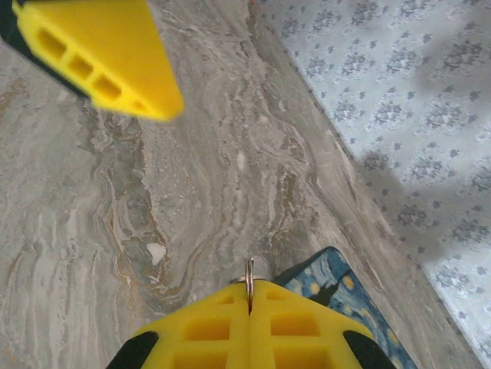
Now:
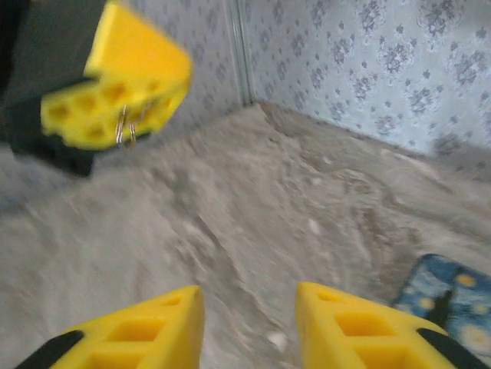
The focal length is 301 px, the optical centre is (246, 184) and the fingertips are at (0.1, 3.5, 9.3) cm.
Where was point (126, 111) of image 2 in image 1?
out of view
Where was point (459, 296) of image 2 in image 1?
[339, 293]
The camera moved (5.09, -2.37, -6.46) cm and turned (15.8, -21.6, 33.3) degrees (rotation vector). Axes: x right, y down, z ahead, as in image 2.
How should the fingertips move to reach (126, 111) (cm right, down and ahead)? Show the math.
In image 1: out of view, so can't triangulate
Depth by eye ≈ 12.9 cm
Right of the camera = (x − centre x) × depth ÷ focal length = (126 − 246) × 12.9 ÷ 301 = -5.1 cm
Down from the camera = (y − centre y) × depth ÷ focal length = (111 − 184) × 12.9 ÷ 301 = -3.1 cm
Offset = (right, down, depth) − fingertips = (-5.1, -3.1, 12.9) − (0.1, 3.5, 9.3) = (-5.2, -6.6, 3.6) cm
Between the fingers? no
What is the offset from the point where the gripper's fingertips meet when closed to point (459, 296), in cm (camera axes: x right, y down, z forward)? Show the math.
In image 1: (339, 293)
Lens distortion: small
Corrected for the turn = (339, 293) rotated by (-15.8, 21.6, -33.3) degrees = (611, 298)
Parallax in x = 611 − 459 = 152 px
Pixels from centre = 611 − 246 = 365 px
Depth = (focal length × move right − pixels from centre × move ahead) ÷ parallax = (301 × 5.09 − 365 × (-6.46)) ÷ 152 = (1532.09 − (-2357.9)) ÷ 152 = 3889.99 ÷ 152 = 25.6 cm
Right of the camera ≈ 18.4 cm
Down from the camera ≈ 9.6 cm
Offset = (right, down, depth) − fingertips = (18.4, 9.6, 25.6) − (0.1, 3.5, 9.3) = (18.3, 6.1, 16.3) cm
Between the fingers? no
